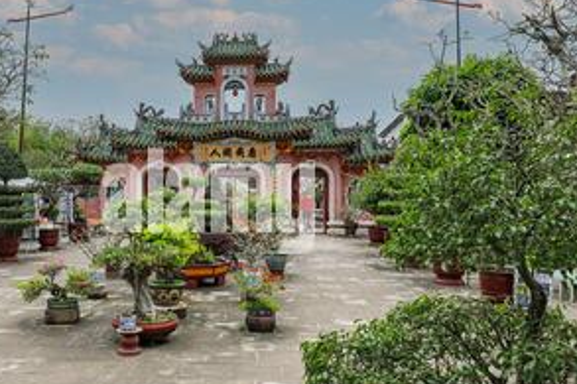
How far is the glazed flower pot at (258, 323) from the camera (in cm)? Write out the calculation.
Edge pixels: (244, 322), (276, 322)
Actual size: about 36.2 cm
Size in pixels = 276 - 244 = 32 px
Focal length: about 590 px
Distance from the camera = focal length * actual size / size in pixels = 590 * 36.2 / 32 = 667.4 cm
